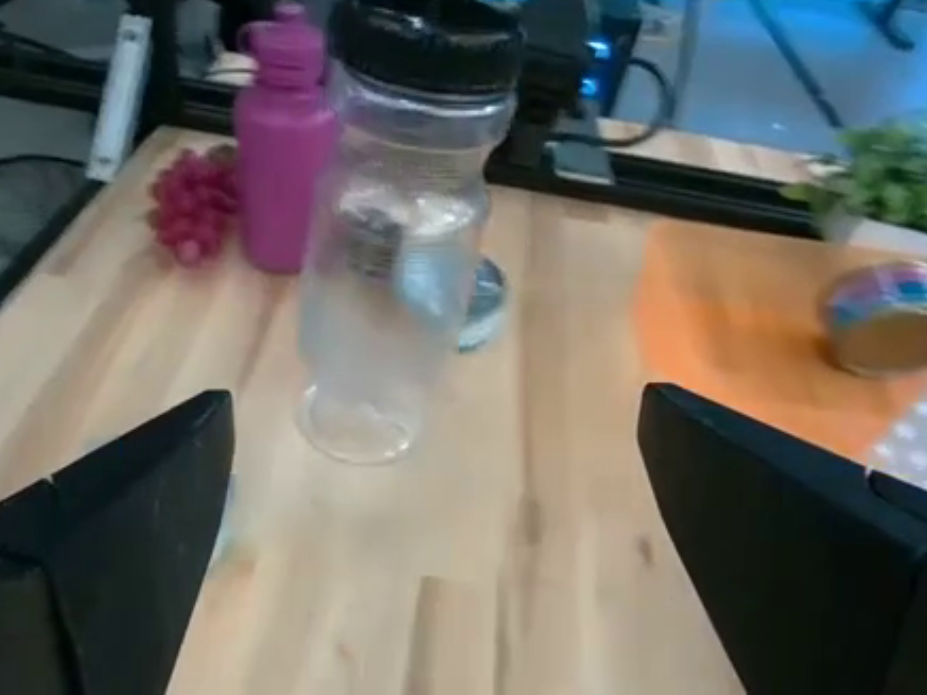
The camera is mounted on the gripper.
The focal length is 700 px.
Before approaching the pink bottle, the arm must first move 79 millimetres left and 11 millimetres up.
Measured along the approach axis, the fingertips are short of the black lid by 140 millimetres.
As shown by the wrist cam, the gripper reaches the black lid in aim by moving up.
